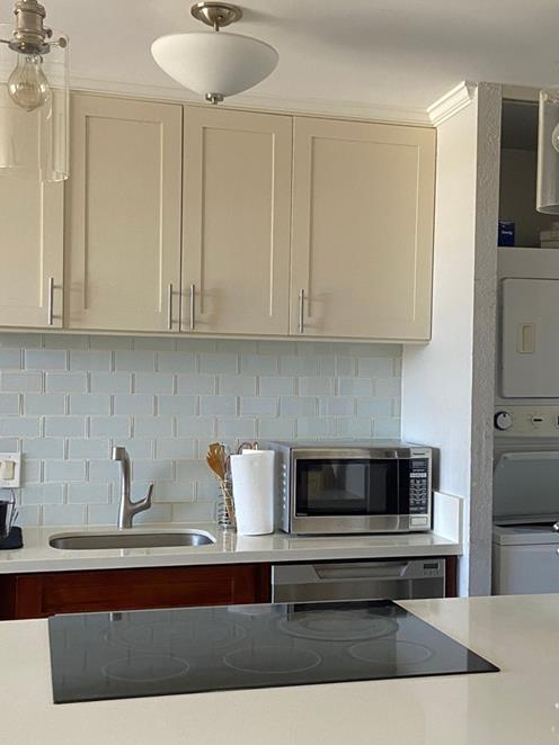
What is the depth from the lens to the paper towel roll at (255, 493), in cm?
316.6
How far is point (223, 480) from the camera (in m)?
3.376
